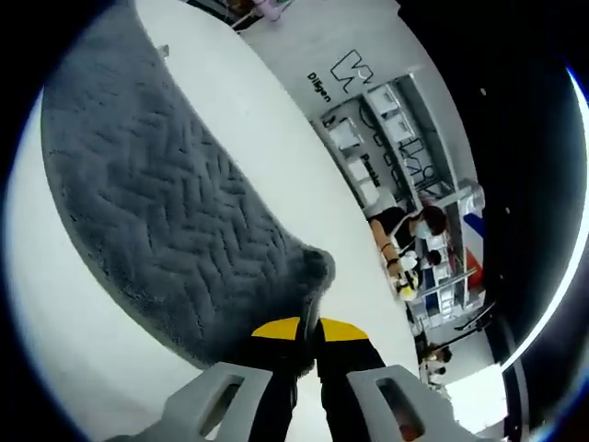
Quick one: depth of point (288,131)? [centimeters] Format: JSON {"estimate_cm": 45.3}
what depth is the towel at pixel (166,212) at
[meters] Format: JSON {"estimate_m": 0.103}
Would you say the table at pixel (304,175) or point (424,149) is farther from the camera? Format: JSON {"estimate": "point (424,149)"}
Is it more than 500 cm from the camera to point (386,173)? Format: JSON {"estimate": false}
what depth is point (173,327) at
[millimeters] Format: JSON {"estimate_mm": 77}
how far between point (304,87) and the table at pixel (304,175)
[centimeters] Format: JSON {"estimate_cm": 237.1}
